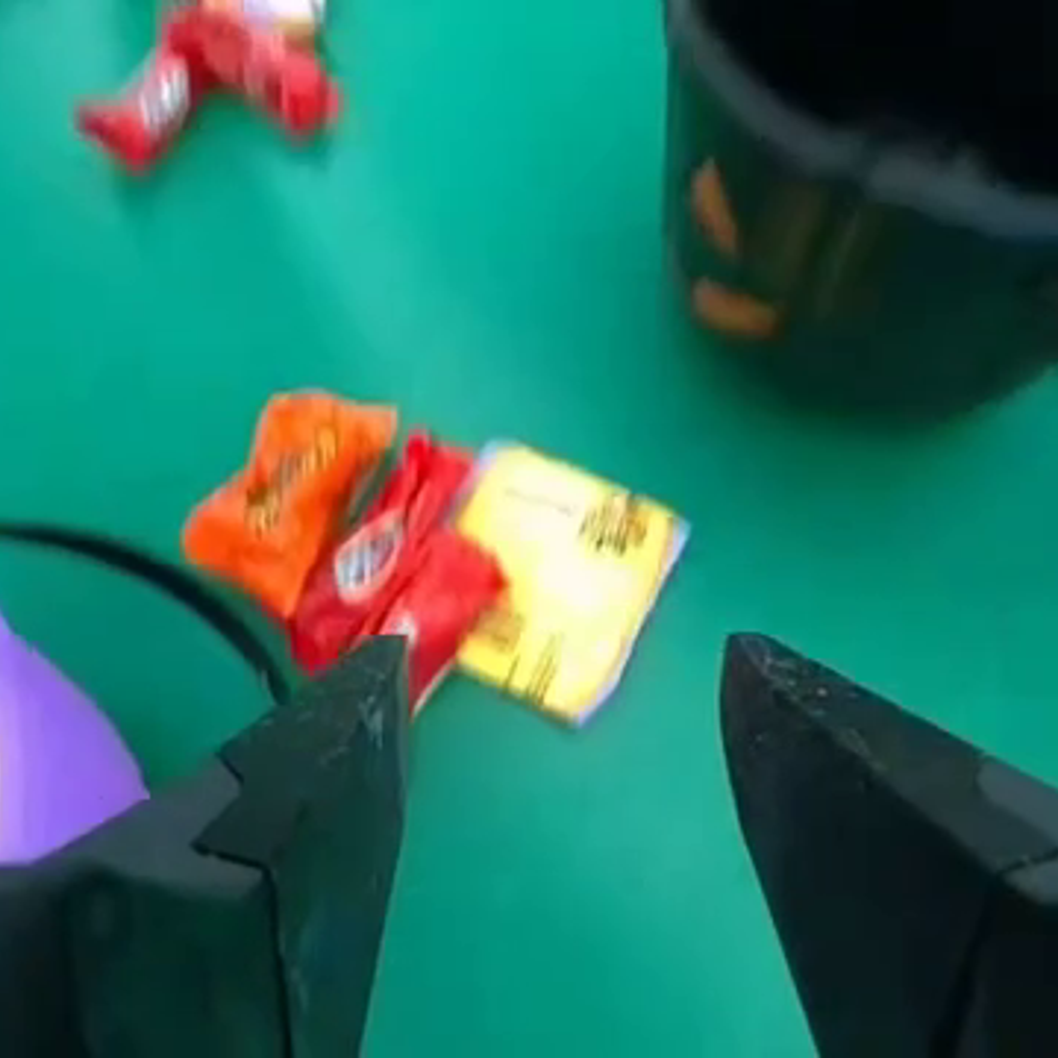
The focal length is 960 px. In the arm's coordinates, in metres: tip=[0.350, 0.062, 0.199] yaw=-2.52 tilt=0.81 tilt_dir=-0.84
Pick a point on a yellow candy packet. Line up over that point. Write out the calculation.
Yellow candy packet: pixel (586, 542)
Spot straight below the gripper: (587, 866)
Error right in the image ≈ 0.004 m
Error up in the image ≈ 0.104 m
Image right, in the arm's axes = (cos(yaw), sin(yaw)) = (cos(-2.52), sin(-2.52)) = (-0.813, -0.582)
Image up, in the arm's axes = (-sin(yaw), cos(yaw)) = (0.582, -0.813)
Move = error right × image right + error up × image up = 0.004 × (-0.813, -0.582) + 0.104 × (0.582, -0.813) = (0.057, -0.087) m
Goal = tip + move = (0.350, 0.062) + (0.057, -0.087) = (0.407, -0.025) m
Distance to move = √(0.057² + (-0.087)²) = 0.104 m
Already lined up (within 0.02 m)? 0.104 ≥ 0.02, so no
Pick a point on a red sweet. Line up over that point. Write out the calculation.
Red sweet: pixel (351, 586)
Spot straight below the gripper: (587, 866)
Error right in the image ≈ -0.073 m
Error up in the image ≈ 0.084 m
Image right, in the arm's axes = (cos(yaw), sin(yaw)) = (cos(-2.52), sin(-2.52)) = (-0.813, -0.582)
Image up, in the arm's axes = (-sin(yaw), cos(yaw)) = (0.582, -0.813)
Move = error right × image right + error up × image up = -0.073 × (-0.813, -0.582) + 0.084 × (0.582, -0.813) = (0.108, -0.026) m
Goal = tip + move = (0.350, 0.062) + (0.108, -0.026) = (0.458, 0.036) m
Distance to move = √(0.108² + (-0.026)²) = 0.111 m
Already lined up (within 0.02 m)? 0.111 ≥ 0.02, so no
